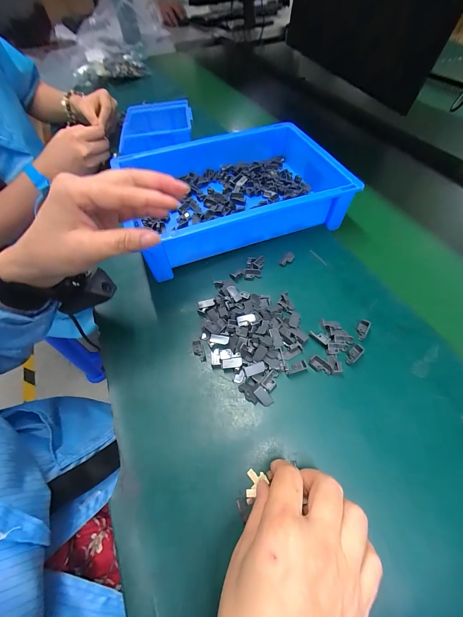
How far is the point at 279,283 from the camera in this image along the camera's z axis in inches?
12.38

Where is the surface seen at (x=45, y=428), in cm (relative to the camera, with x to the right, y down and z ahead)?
(-23.7, 15.3, 31.0)

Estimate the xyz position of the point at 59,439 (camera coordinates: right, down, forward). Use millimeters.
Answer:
(-213, 163, 303)

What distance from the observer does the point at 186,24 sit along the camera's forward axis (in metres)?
1.276

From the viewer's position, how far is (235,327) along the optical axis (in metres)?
0.266

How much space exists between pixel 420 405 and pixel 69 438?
1.309 ft

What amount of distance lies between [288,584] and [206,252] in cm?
30.0

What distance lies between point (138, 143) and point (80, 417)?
0.455 meters

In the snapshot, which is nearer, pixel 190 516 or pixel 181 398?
pixel 190 516

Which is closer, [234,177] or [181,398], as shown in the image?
[181,398]

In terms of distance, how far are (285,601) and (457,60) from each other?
130.9 cm

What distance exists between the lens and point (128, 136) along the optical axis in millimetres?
418

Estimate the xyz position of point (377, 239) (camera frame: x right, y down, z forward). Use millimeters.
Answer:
(201, -95, 335)

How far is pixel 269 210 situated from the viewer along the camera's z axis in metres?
0.294

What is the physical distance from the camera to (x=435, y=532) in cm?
18.7

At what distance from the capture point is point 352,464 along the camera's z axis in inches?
8.43

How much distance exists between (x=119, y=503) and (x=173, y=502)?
46mm

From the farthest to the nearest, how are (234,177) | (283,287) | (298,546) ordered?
(234,177)
(283,287)
(298,546)

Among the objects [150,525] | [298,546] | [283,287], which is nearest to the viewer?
[298,546]

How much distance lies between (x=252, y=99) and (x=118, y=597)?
1.131 metres

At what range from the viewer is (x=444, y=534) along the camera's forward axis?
18.6cm

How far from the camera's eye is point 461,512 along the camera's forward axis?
0.191 metres

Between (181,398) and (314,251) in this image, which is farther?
(314,251)
